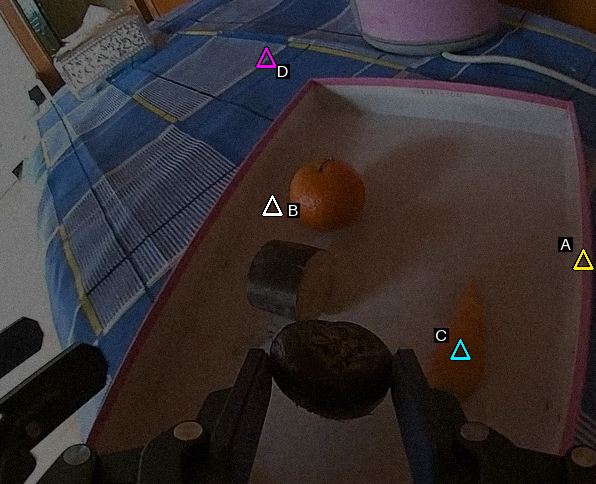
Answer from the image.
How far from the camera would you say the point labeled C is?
13.3 cm
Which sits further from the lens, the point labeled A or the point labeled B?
the point labeled B
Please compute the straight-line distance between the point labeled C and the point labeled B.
14.3 cm
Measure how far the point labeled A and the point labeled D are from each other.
37.9 cm
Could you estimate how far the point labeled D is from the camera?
39.5 cm
